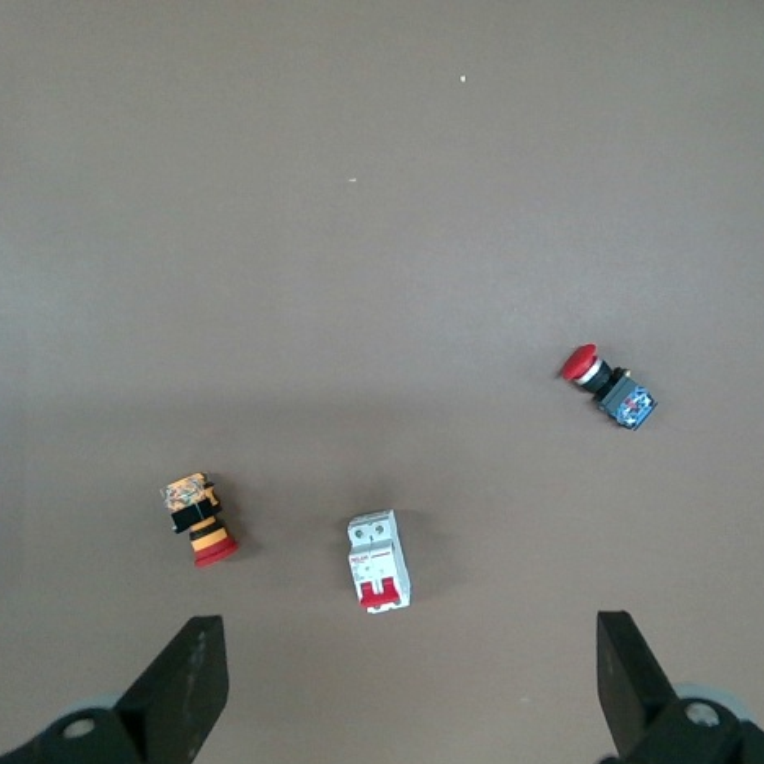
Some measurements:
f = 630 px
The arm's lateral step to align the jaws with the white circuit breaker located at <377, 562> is 46 millimetres to the left.
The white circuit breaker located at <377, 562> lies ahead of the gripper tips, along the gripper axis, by 331 millimetres.
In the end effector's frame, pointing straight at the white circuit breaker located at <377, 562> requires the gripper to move down.
